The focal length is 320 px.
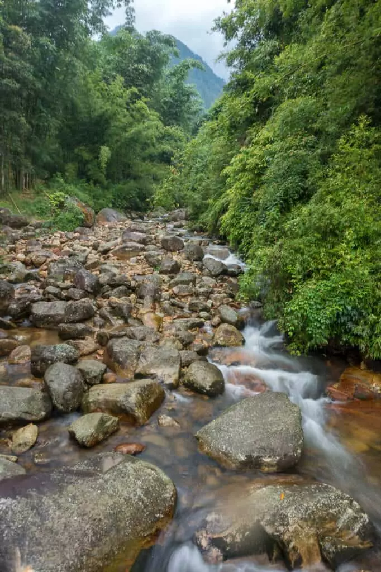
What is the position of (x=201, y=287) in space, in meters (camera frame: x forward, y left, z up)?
(8.01, -0.27, -0.04)

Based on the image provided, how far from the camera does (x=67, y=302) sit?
6.34 meters

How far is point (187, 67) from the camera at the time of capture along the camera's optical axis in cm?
3059

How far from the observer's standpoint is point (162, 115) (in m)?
29.7

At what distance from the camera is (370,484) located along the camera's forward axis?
3.21 meters

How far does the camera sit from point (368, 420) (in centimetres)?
397

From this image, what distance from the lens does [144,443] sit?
11.7 ft

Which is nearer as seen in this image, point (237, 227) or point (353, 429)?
point (353, 429)

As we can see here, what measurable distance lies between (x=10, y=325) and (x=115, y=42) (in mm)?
26628

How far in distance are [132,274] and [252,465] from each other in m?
6.35

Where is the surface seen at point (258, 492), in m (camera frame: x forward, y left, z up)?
(2.79, -0.60, -1.82)

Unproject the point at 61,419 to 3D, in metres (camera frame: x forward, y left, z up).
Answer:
(3.83, 1.56, -1.61)

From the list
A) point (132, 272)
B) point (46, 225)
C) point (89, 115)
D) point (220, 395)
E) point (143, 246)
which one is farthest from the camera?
point (89, 115)

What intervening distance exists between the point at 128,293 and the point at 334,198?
15.4 ft

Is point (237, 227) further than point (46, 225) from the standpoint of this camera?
No

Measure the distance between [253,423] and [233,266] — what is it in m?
6.50

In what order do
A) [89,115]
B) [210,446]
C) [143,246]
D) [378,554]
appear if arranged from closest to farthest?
1. [378,554]
2. [210,446]
3. [143,246]
4. [89,115]

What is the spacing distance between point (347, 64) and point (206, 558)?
791 cm

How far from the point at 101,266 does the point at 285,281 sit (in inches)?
217

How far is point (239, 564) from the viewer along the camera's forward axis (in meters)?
2.41

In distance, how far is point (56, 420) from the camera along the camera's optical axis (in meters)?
3.80

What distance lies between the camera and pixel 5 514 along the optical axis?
224 centimetres
